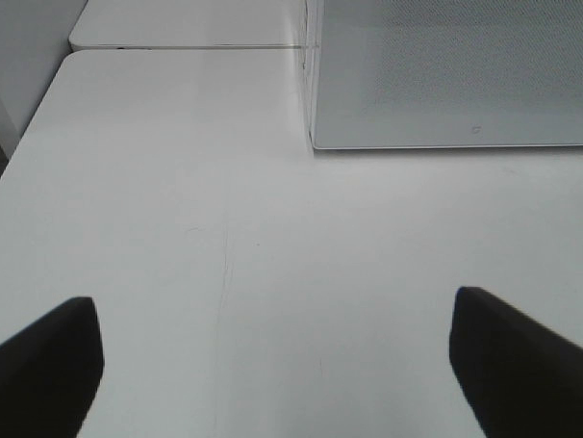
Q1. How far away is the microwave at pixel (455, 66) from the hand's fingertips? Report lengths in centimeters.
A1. 38.6 cm in a straight line.

